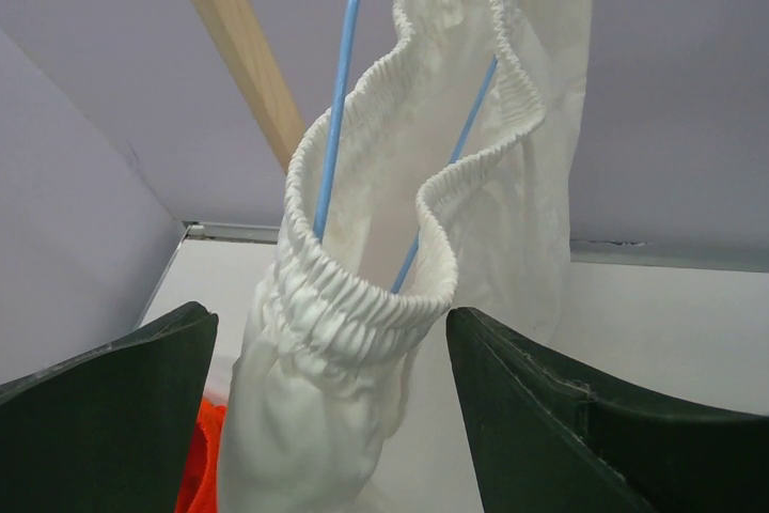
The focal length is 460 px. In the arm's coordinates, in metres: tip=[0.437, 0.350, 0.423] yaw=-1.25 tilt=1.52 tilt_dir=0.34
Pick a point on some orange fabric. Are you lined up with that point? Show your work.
Orange fabric: pixel (202, 462)
Where the gripper would land, going straight down: (328, 311)
Error right in the picture ≈ -0.204 m
Error up in the picture ≈ 0.023 m, after correcting for the viewing angle (in raw pixels, the point is below the landing spot)
Picture right, in the arm's axes = (cos(yaw), sin(yaw)) = (cos(-1.25), sin(-1.25)) = (0.315, -0.949)
Picture up, in the arm's axes = (-sin(yaw), cos(yaw)) = (0.949, 0.315)
Move = error right × picture right + error up × picture up = -0.204 × (0.315, -0.949) + 0.023 × (0.949, 0.315) = (-0.042, 0.201) m
Target = tip + move = (0.437, 0.350) + (-0.042, 0.201) = (0.395, 0.551) m
Length of the move = √((-0.042)² + 0.201²) = 0.205 m
Lined up (within 0.02 m)? 0.205 ≥ 0.02, so no
